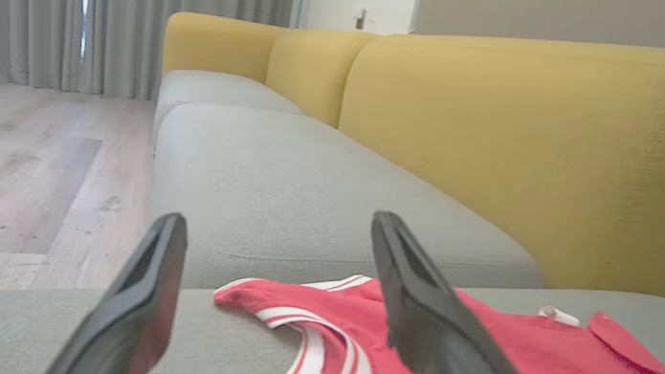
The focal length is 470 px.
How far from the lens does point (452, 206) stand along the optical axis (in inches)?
34.58

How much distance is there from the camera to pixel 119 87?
3280 millimetres

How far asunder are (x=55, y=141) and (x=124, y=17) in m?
1.58

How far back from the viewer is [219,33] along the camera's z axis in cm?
261.8

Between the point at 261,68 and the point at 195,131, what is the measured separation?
1.71 meters

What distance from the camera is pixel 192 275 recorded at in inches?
22.49

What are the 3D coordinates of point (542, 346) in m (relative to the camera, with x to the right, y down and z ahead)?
(0.163, 0.126, 0.385)

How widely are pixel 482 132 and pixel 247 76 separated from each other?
1966mm

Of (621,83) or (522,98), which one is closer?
(621,83)

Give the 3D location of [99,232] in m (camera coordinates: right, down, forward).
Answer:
(-0.650, 0.129, 1.238)

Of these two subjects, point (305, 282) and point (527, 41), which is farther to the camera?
point (527, 41)

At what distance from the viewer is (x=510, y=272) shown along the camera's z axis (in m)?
0.74

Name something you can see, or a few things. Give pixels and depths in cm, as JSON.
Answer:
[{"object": "yellow backrest", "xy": [553, 141], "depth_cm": 82.6}]

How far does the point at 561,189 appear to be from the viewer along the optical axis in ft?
2.63

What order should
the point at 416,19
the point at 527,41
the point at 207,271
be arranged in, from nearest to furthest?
the point at 207,271 < the point at 527,41 < the point at 416,19

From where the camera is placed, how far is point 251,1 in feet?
11.24

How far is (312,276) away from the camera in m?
0.60

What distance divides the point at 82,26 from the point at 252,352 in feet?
11.38
